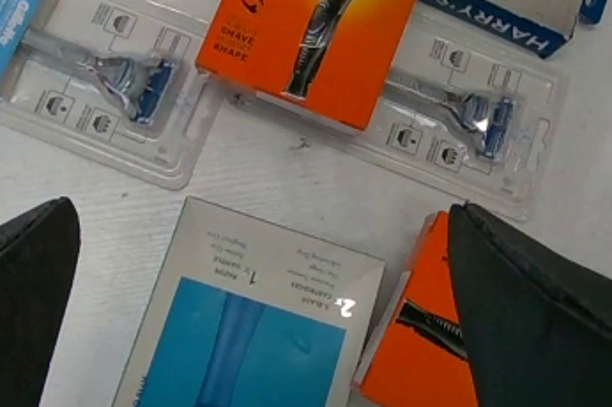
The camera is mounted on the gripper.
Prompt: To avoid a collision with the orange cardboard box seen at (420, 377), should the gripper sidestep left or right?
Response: Left

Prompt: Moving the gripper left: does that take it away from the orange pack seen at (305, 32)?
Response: Yep

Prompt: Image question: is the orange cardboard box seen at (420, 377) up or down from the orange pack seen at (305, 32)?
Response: Down

